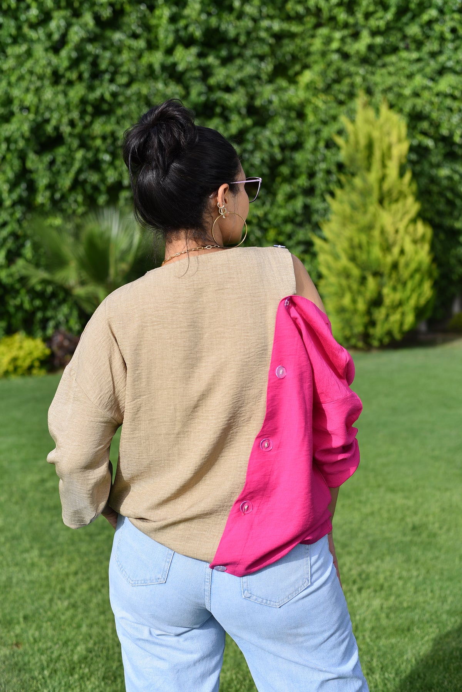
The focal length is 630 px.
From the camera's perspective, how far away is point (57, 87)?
362 inches

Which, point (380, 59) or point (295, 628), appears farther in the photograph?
point (380, 59)

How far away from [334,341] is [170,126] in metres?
0.52

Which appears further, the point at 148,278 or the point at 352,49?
the point at 352,49

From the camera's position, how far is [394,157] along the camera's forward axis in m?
9.74

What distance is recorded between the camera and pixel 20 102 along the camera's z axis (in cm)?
914

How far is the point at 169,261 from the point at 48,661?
2074mm

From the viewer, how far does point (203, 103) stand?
9992 millimetres

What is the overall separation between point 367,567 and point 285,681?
2216 mm

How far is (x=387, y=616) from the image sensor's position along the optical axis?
2.86m

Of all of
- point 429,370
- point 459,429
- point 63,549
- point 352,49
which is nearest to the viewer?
point 63,549

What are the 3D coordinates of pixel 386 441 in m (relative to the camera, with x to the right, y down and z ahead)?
(1.36, 0.83, 5.53)

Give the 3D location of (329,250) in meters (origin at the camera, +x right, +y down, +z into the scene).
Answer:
(1.57, -1.52, 10.11)

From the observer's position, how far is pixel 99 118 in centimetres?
947

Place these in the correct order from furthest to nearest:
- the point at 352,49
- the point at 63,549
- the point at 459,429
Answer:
the point at 352,49 → the point at 459,429 → the point at 63,549

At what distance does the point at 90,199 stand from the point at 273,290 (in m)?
9.22

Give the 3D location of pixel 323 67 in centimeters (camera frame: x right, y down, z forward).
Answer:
(156, -470, 1069)

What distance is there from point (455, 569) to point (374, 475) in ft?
4.77

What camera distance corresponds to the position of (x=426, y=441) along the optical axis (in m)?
5.49

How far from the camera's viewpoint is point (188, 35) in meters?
9.80

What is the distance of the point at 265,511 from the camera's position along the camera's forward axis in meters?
1.24

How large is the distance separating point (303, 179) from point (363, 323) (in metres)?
2.63

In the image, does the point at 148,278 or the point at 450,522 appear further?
the point at 450,522
